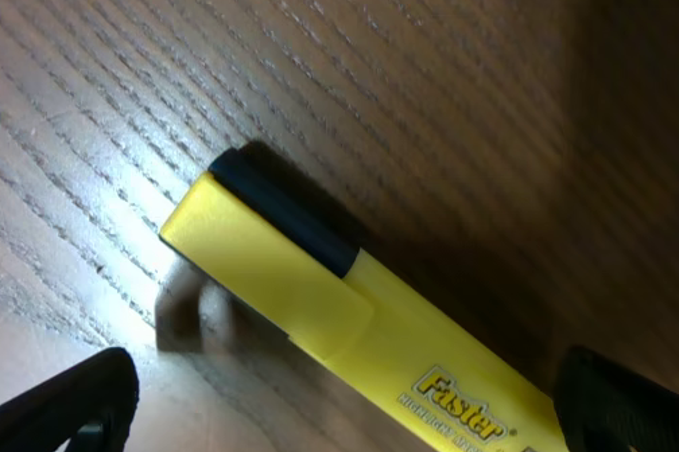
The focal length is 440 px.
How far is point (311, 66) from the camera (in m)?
0.088
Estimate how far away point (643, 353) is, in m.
0.103
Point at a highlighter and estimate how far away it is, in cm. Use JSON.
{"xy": [360, 320], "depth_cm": 8.6}
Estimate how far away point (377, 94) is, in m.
0.090
